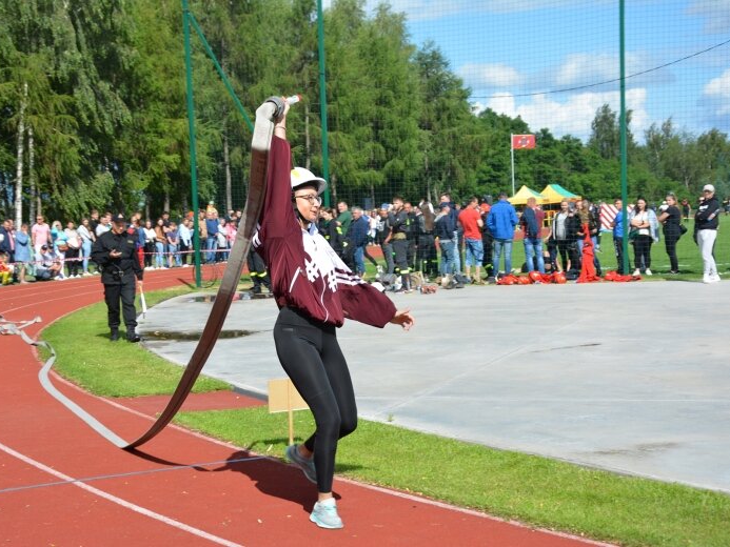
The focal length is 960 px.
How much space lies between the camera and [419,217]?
81.3ft

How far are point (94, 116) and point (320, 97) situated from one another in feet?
68.1

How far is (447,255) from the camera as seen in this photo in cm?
2359

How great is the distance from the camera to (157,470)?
25.2ft

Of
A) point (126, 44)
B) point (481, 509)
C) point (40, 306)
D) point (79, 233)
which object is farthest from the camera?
point (126, 44)

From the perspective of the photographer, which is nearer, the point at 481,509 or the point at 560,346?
the point at 481,509

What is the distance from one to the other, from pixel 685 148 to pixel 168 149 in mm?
29483

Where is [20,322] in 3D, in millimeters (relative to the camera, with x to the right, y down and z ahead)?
(-7083, 1007, 19550)

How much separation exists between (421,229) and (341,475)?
1771cm

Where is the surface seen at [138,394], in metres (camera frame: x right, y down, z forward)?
(-2.66, 1.43, 11.17)

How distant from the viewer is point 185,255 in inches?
1480

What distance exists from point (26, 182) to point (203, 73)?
37.7ft

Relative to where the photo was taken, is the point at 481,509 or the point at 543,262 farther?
the point at 543,262

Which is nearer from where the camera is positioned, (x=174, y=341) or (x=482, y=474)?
(x=482, y=474)

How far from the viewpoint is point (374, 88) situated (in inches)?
1520

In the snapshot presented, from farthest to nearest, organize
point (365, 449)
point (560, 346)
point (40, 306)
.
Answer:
1. point (40, 306)
2. point (560, 346)
3. point (365, 449)

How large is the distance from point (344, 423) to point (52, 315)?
1649 centimetres

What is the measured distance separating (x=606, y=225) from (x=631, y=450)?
37.7 m

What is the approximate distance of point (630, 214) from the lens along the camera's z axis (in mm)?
27074

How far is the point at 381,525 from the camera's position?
6104 mm

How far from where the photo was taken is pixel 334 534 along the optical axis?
5.95 meters

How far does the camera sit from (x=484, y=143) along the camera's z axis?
45.6 meters

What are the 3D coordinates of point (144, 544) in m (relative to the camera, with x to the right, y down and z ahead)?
(-1.36, 1.68, 5.89)
